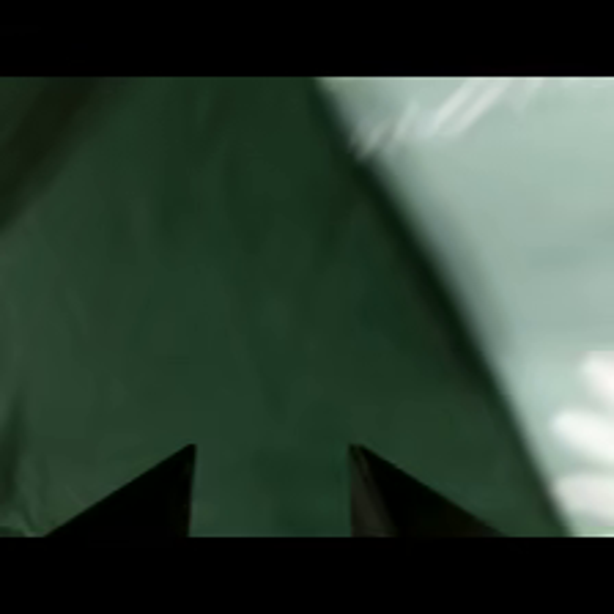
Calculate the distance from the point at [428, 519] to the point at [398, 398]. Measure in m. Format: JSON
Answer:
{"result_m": 0.071}
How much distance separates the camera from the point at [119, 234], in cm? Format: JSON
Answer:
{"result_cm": 25.9}
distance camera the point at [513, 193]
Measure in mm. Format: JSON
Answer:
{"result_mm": 158}
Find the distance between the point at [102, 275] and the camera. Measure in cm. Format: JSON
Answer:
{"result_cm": 27.8}
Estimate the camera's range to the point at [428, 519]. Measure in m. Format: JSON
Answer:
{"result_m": 0.140}
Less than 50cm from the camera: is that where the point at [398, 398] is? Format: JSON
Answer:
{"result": true}
